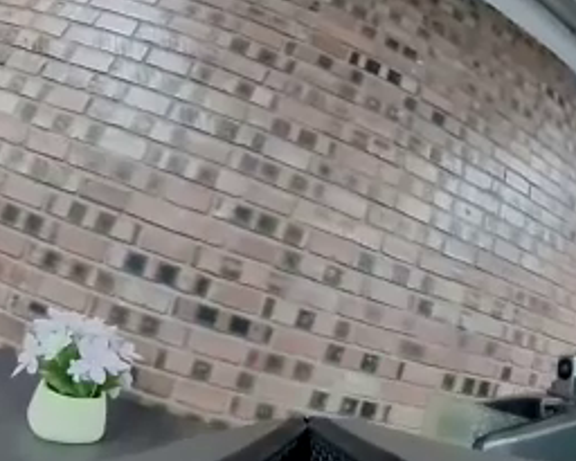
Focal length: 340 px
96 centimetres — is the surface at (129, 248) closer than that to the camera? Yes.
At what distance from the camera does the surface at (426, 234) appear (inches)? Roughly 34.6 inches.
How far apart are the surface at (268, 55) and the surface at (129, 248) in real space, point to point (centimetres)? Looks like 60.2 centimetres.
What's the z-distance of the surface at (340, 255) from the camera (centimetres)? Looks like 82.2 centimetres.
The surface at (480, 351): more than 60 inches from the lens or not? No.
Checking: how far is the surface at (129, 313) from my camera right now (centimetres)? I'd estimate 70.8 centimetres.
